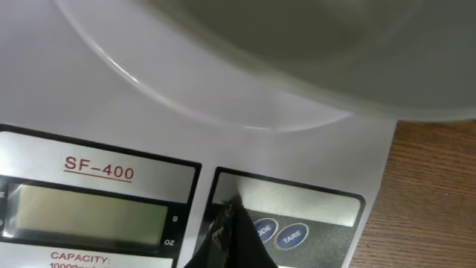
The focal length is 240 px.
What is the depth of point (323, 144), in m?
0.10
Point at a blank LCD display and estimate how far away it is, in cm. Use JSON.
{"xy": [88, 212], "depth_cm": 8.7}
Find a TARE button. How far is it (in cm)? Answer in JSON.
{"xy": [292, 237], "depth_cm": 10.4}
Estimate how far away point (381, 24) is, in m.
0.09
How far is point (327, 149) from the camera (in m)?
0.10
